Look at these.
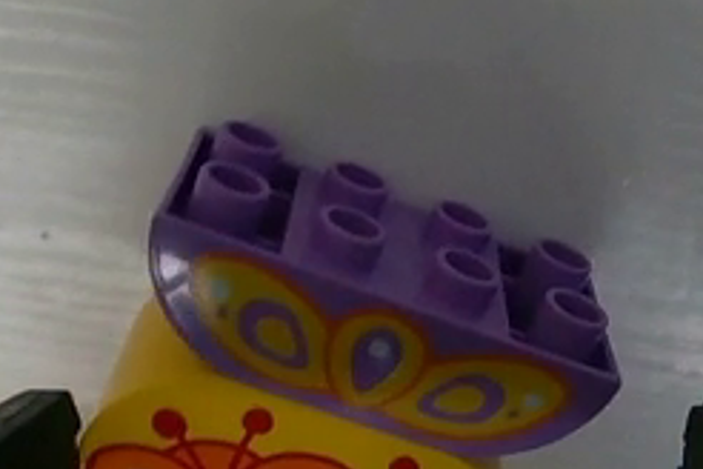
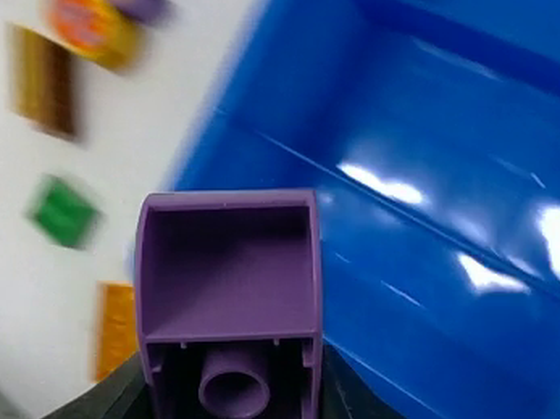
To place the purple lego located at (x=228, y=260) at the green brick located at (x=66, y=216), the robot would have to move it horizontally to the left in the image.
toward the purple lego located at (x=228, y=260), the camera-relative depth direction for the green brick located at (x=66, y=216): closer
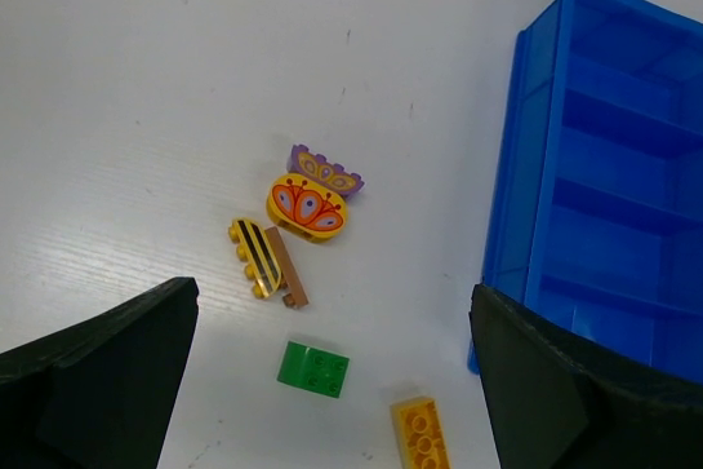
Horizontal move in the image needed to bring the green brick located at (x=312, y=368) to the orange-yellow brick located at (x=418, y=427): right.
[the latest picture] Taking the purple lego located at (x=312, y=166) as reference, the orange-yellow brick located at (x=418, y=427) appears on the right side in the photo.
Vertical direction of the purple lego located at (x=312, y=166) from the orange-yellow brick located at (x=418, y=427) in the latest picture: up
